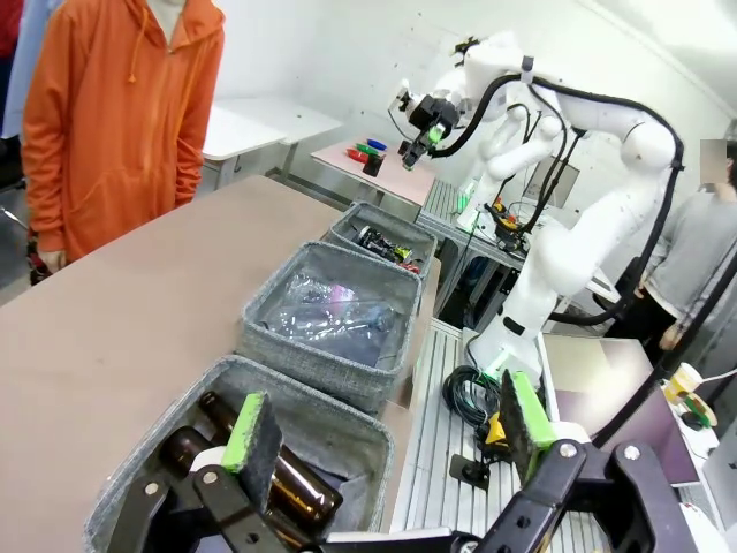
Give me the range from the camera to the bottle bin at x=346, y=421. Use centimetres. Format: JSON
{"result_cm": 45.9}
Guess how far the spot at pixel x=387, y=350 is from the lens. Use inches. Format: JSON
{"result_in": 26.5}
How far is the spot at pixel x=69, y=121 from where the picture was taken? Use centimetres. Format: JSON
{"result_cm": 59.4}
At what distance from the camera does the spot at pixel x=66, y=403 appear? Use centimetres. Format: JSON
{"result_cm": 37.5}
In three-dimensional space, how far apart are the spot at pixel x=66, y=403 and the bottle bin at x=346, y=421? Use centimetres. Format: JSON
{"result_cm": 33.2}
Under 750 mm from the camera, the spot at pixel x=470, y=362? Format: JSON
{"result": false}
